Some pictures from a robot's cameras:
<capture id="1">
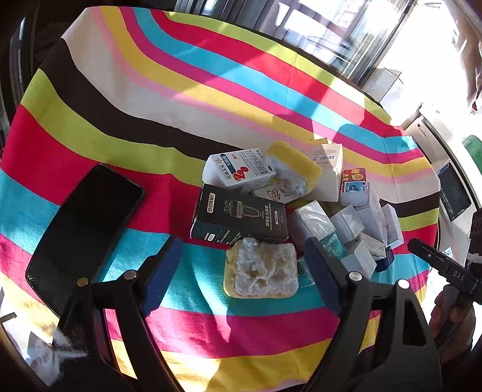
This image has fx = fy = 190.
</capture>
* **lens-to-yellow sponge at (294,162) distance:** 19.8 centimeters
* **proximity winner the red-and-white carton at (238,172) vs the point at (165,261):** the point at (165,261)
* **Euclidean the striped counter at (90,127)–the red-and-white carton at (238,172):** 21.1 centimeters
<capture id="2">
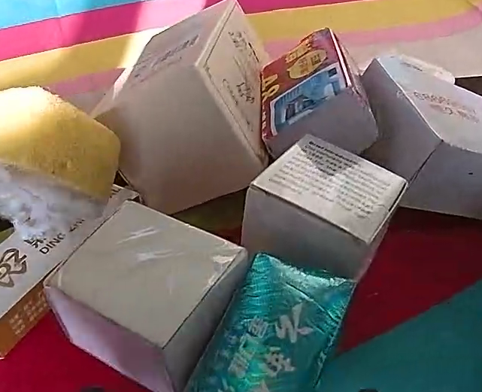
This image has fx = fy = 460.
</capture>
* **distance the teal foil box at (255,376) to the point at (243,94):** 10.9 centimeters
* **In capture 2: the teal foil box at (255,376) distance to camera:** 10.6 centimeters
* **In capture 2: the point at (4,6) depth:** 29.8 centimeters
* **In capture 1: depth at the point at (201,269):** 16.1 centimeters
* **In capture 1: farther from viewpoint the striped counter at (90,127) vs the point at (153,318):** the striped counter at (90,127)
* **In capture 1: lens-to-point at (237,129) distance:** 26.8 centimeters
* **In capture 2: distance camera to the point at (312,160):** 15.4 centimeters
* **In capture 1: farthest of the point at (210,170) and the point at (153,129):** the point at (153,129)
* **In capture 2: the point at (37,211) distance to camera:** 15.1 centimeters
